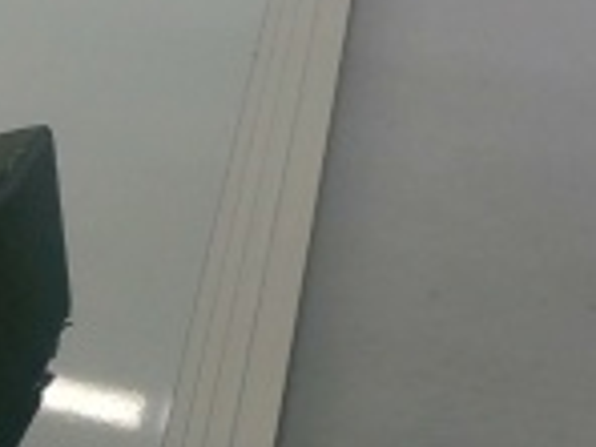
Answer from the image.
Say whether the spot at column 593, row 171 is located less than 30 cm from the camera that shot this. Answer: Yep.
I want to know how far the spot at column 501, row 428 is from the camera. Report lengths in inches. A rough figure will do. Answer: I'd say 6 in.
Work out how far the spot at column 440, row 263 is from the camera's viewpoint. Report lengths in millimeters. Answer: The spot at column 440, row 263 sits about 162 mm away.
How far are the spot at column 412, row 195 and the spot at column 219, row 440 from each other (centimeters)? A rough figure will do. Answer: Approximately 6 cm.
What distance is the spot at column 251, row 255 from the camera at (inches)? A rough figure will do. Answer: 6 in, roughly.
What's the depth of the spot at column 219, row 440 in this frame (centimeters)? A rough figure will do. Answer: 14 cm or so.
